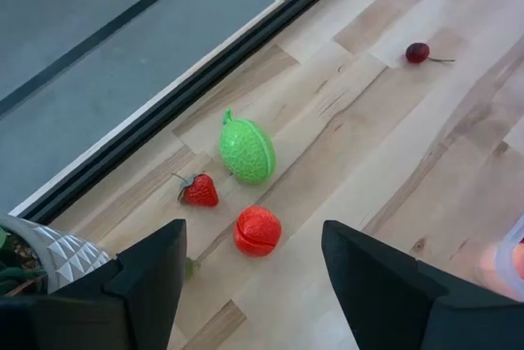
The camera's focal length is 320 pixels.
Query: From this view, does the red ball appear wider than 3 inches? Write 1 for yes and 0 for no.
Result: 0
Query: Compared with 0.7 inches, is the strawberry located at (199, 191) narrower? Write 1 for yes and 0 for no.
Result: 0
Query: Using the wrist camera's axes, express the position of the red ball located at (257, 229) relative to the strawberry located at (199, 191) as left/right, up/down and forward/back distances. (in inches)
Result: 2 inches to the right, 1 inch down, 1 inch back.
